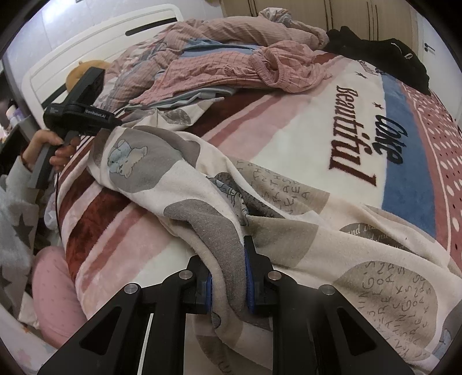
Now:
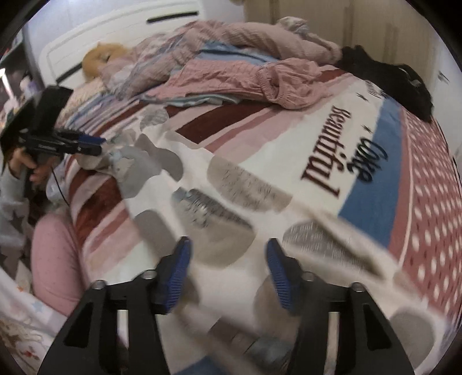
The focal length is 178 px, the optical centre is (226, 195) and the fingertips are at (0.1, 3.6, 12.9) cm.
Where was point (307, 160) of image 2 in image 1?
[330, 146]
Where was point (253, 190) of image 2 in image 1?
[278, 190]
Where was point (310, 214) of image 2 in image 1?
[355, 214]
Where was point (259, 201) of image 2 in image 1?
[292, 201]
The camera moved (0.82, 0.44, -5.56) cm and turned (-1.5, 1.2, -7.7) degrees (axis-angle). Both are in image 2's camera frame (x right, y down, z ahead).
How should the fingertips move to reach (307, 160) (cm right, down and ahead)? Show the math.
Same point in image 1: (330, 146)
Lens distortion: too large to triangulate
Estimated depth ≈ 22.9 cm
Right of the camera ≈ 11.4 cm
Down from the camera ≈ -4.9 cm
Offset = (right, down, depth) − fingertips = (11.4, -4.9, 22.9) − (0.1, 3.6, 12.9) = (11.3, -8.5, 10.0) cm
If I closed now, would that point be between the fingertips? no
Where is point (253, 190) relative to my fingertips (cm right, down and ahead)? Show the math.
Same point in image 1: (278, 190)
Lens distortion: small
Without the rotation = (278, 190) rotated by (1.5, -1.2, 7.7) degrees = (275, 192)
Parallax in x = 275 − 253 = 22 px
Pixels from centre = 275 − 226 = 49 px
Depth = (focal length × move right − pixels from centre × move ahead) / parallax = (178 × 0.82 − 49 × (-5.56)) / 22 = (145.96 − (-272.44)) / 22 = 418.4 / 22 = 19.0 cm
Right of the camera = (x − centre x) × depth / focal length = (253 − 226) × 19.0 / 178 = 2.9 cm
Down from the camera = (y − centre y) × depth / focal length = (190 − 195) × 19.0 / 178 = -0.5 cm
Offset = (right, down, depth) − fingertips = (2.9, -0.5, 19.0) − (0.1, 3.6, 12.9) = (2.8, -4.1, 6.1) cm
If I closed now, would that point be between the fingertips? no
